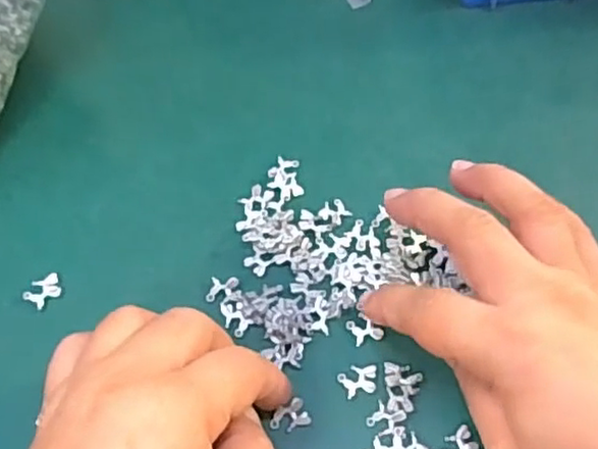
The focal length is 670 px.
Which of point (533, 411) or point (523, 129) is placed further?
point (523, 129)

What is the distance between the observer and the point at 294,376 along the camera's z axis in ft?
0.911

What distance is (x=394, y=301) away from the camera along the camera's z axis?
0.249m

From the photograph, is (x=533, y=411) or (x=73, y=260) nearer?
(x=533, y=411)

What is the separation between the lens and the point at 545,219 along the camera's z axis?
0.238m

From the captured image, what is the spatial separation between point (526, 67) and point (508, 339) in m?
0.195

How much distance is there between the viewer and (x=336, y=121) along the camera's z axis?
34.1cm

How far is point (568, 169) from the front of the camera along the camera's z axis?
32.1 cm

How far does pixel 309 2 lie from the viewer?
14.95 inches

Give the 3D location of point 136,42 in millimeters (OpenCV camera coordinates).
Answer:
(-90, -100, 371)

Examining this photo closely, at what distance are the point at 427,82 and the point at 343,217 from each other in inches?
3.77

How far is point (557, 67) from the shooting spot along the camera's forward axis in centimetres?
35.0

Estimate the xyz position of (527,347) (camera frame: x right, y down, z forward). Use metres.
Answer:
(0.072, 0.039, 0.206)

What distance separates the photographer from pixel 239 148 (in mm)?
334

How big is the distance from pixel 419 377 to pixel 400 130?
128mm

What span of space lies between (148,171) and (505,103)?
0.186 m

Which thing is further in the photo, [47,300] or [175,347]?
[47,300]

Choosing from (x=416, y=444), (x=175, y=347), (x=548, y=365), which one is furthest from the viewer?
(x=416, y=444)

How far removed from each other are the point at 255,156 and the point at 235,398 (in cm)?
14.4

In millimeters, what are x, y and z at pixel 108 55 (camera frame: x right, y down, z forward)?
(-104, -92, 368)

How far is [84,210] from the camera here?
1.052ft

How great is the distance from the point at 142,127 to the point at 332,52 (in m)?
0.110

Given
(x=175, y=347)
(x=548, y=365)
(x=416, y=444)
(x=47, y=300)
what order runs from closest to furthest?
(x=548, y=365), (x=175, y=347), (x=416, y=444), (x=47, y=300)
